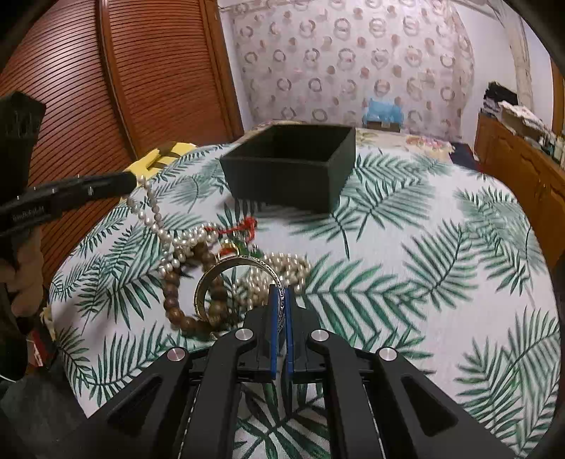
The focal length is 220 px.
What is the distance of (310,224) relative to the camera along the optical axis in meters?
0.21

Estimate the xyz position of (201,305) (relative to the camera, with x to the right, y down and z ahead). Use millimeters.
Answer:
(-55, 46, 139)

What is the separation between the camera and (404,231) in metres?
0.18

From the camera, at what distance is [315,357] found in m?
0.07

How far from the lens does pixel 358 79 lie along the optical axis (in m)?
1.49

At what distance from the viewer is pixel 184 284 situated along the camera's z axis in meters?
0.18

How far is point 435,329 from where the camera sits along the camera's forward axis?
0.11 meters

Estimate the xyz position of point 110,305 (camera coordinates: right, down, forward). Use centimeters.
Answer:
(-18.1, 7.1, 17.0)

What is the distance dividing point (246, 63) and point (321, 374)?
2.49 meters

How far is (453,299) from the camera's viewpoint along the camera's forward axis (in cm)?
12.2

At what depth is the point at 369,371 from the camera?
2.54 inches

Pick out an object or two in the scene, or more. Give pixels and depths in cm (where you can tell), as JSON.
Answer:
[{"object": "gold metal bangle", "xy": [226, 265]}, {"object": "open black box", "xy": [279, 177], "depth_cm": 20.9}, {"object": "brown wooden bead bracelet", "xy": [173, 300]}, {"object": "palm-leaf cover", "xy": [406, 247], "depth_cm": 16.8}, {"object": "red cord", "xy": [245, 226]}]

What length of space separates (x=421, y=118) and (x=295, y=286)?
6.971ft

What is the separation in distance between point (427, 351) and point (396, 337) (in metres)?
0.03

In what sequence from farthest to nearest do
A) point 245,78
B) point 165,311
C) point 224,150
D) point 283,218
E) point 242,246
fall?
point 245,78
point 224,150
point 283,218
point 242,246
point 165,311

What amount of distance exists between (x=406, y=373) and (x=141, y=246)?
0.930 feet

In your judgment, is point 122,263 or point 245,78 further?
point 245,78

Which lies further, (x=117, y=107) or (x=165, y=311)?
(x=117, y=107)
